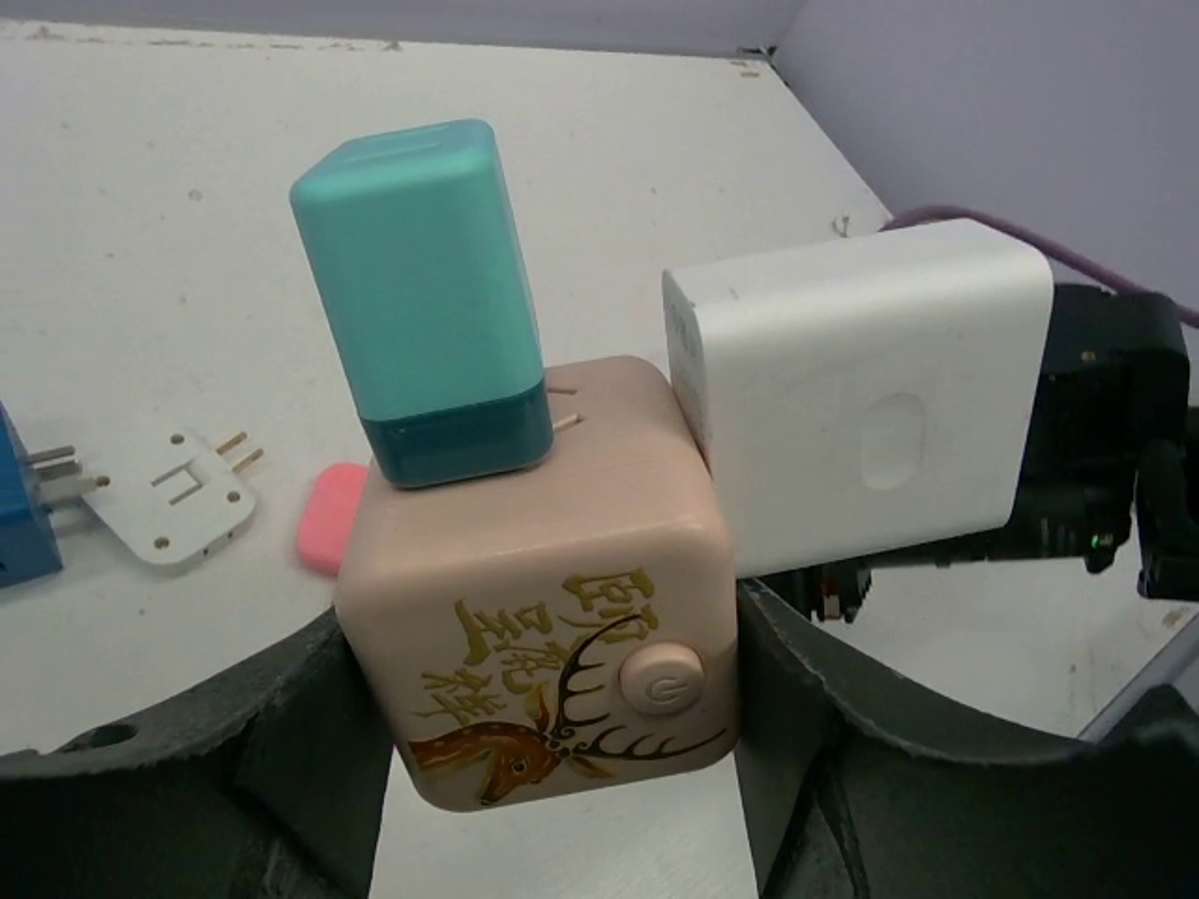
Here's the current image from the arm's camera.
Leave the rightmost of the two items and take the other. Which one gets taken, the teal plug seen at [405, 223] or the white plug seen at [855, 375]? the teal plug
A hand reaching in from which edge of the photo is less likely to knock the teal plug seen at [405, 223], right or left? right
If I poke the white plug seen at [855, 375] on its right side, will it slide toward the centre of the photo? yes
